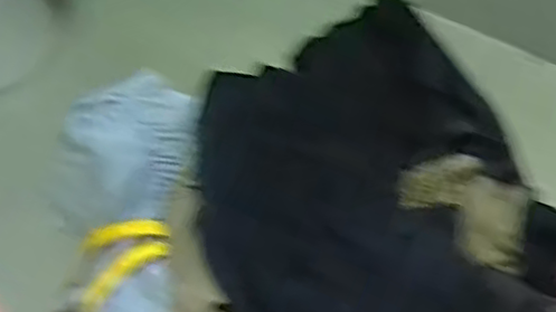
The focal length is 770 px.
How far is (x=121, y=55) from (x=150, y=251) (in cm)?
79.4

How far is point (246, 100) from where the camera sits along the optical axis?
66.8 cm

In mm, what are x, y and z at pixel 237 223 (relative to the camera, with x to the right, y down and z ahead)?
(-31, 52, 600)

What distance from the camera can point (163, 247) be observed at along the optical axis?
59.6 cm

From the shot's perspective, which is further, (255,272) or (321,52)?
(321,52)

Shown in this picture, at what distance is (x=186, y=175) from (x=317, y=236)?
11.6cm

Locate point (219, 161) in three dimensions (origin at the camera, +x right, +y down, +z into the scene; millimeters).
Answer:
(-48, 5, 637)

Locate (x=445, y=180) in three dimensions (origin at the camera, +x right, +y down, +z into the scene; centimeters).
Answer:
(13.6, 2.0, 61.9)

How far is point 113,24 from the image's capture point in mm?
1301

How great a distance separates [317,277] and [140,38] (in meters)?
0.82

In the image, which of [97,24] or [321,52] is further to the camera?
[97,24]

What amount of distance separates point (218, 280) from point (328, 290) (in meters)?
0.08

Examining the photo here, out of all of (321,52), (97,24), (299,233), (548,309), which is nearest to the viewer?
(548,309)

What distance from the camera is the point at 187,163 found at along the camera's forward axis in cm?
63.3

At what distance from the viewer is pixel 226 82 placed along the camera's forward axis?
26.73 inches

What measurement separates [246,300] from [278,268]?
0.03 metres

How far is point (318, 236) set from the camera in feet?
1.98

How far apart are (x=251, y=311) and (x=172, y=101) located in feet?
0.67

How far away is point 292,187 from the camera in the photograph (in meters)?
0.62

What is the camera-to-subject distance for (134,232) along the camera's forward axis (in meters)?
0.59

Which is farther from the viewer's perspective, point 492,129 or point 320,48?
point 320,48

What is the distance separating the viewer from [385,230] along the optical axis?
0.61 meters

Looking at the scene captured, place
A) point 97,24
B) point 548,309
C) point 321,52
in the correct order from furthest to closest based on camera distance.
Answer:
1. point 97,24
2. point 321,52
3. point 548,309
